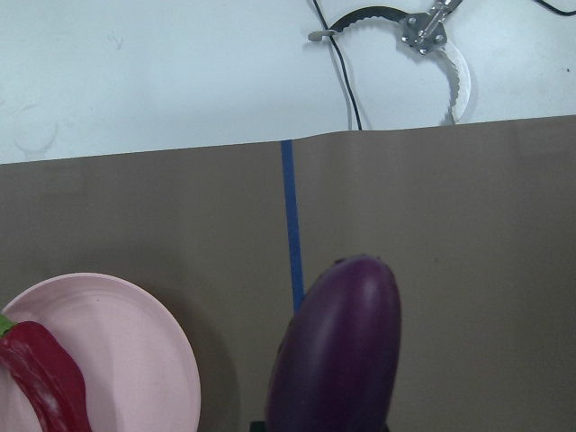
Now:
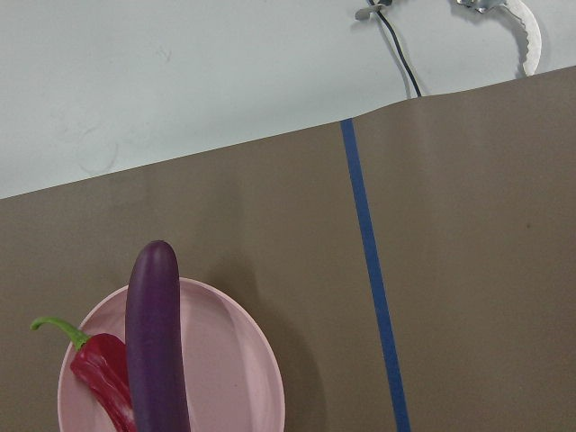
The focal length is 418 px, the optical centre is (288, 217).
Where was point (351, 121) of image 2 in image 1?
[290, 143]
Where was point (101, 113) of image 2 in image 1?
[42, 91]
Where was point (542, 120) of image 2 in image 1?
[457, 166]
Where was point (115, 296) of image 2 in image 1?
[43, 285]
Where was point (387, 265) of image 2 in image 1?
[308, 281]
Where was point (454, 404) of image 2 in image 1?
hidden
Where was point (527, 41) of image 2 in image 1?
[458, 87]
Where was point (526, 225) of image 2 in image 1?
[432, 257]
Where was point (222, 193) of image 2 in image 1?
[160, 195]
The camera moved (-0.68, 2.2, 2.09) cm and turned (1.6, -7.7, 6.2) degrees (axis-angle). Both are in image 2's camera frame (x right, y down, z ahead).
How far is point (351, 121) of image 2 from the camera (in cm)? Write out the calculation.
Same point in image 1: (290, 143)
Lens distortion: small
Corrected for the turn = (290, 143) rotated by (-1.6, 7.7, -6.2) degrees = (339, 152)
Parallax in y = 152 - 121 = 31 px
Pixels from centre = 152 - 217 = -65 px
Depth = (focal length * move down - pixels from centre * move ahead) / parallax = (418 * 2.2 - (-65) * 2.09) / 31 = (919.6 - (-135.85)) / 31 = 1055.45 / 31 = 34.0 cm
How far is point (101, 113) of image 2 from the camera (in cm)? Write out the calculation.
Same point in image 1: (42, 91)
Lens distortion: small
Corrected for the turn = (42, 91) rotated by (-1.6, 7.7, -6.2) degrees = (103, 134)
Parallax in y = 134 - 113 = 21 px
Pixels from centre = 134 - 217 = -83 px
Depth = (focal length * move down - pixels from centre * move ahead) / parallax = (418 * 2.2 - (-83) * 2.09) / 21 = (919.6 - (-173.47)) / 21 = 1093.07 / 21 = 52.1 cm
